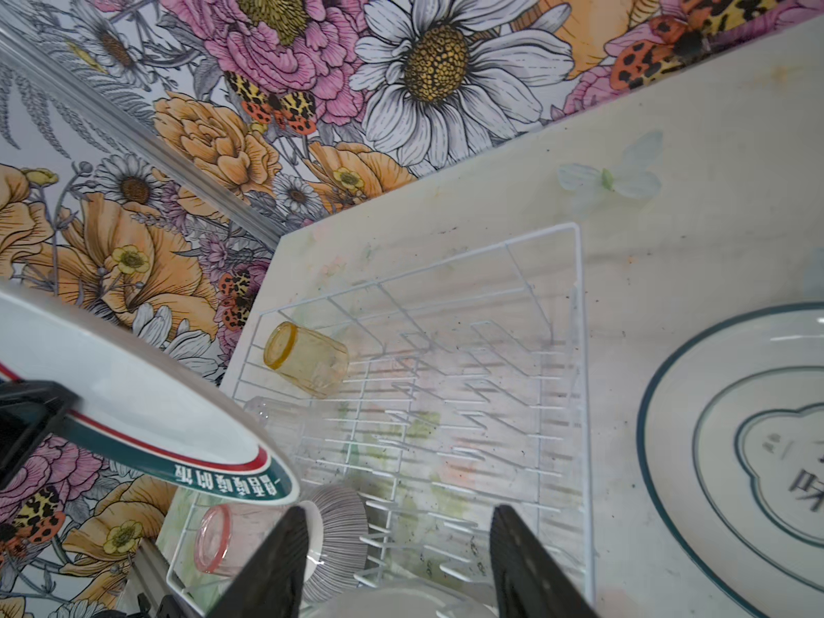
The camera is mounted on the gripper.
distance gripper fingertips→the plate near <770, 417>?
25.9 cm
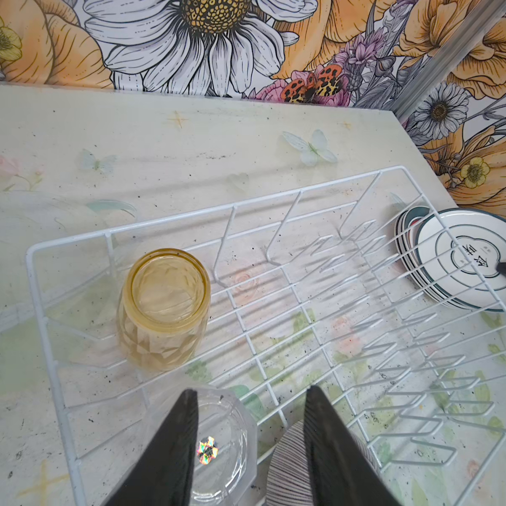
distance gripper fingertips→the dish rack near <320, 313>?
30.6 cm
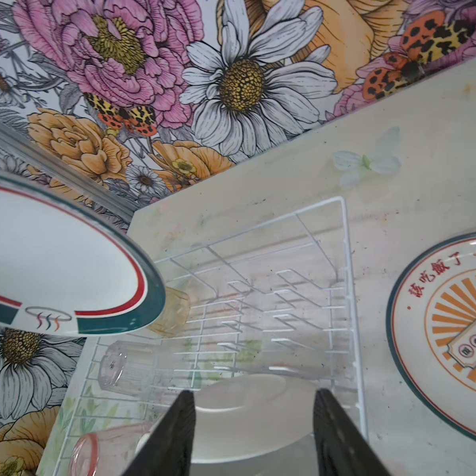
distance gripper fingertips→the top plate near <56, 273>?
18.9 cm
